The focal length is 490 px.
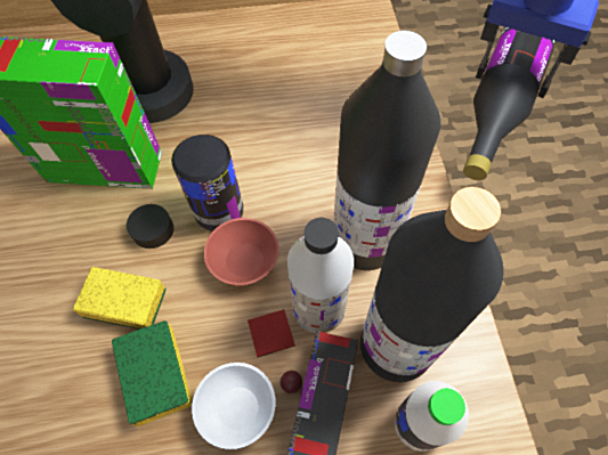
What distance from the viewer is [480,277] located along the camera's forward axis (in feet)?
1.060

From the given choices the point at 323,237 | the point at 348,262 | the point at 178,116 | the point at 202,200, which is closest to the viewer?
the point at 323,237

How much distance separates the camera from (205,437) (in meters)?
0.490

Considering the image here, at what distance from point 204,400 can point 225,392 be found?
0.025m

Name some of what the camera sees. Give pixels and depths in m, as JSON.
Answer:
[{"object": "ball", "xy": [291, 382], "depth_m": 0.522}, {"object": "tile", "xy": [270, 333], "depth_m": 0.567}, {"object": "bottle", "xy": [384, 149], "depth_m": 0.403}]

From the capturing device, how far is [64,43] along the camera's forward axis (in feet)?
1.762

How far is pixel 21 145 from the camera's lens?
2.006ft

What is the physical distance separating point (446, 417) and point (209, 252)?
0.335 metres

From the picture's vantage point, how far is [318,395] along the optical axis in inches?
19.78

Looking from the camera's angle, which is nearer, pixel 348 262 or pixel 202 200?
pixel 348 262

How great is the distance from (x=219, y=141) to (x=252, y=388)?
279mm

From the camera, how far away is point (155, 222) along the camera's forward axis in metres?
0.625

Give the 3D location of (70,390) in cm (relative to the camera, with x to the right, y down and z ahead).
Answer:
(-26.2, 18.4, 54.7)

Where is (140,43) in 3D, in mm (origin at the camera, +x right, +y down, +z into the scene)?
(-209, -235, 644)

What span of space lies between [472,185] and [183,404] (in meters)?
1.357

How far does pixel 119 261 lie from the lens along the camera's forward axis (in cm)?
62.4

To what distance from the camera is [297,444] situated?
480mm
